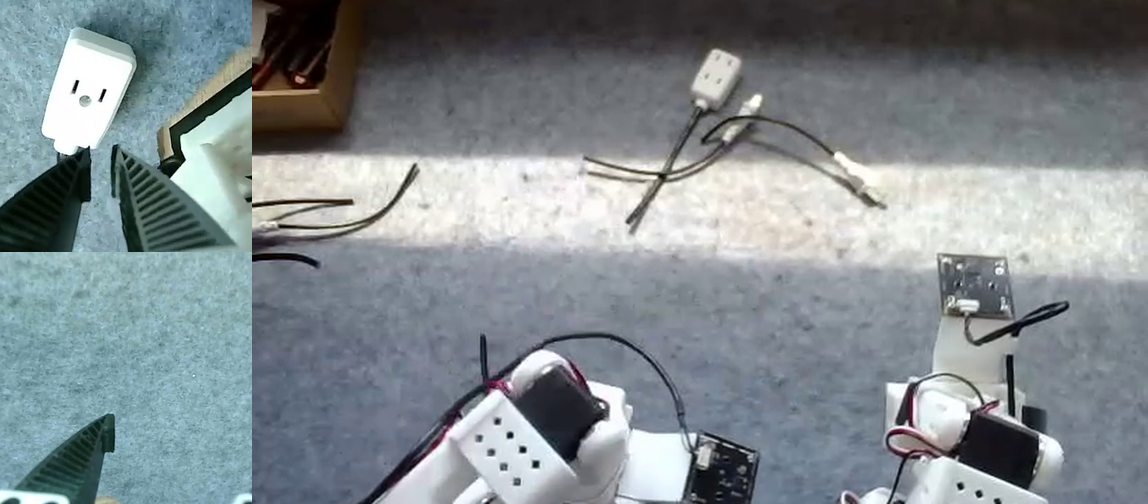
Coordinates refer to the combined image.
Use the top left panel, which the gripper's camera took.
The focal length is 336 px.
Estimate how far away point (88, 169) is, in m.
0.12
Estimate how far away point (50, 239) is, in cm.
8.7
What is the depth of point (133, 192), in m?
0.10
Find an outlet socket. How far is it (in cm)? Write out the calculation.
Pixel: (88, 93)
Opposite edges: (53, 84), (119, 107)
Size in pixels = sqrt((119 - 53)**2 + (107 - 84)**2) = 70 px
Physical size ~ 2.9 cm
Distance from the camera = focal length * physical size / size in pixels = 336 * 2.9 / 70 = 13.9 cm
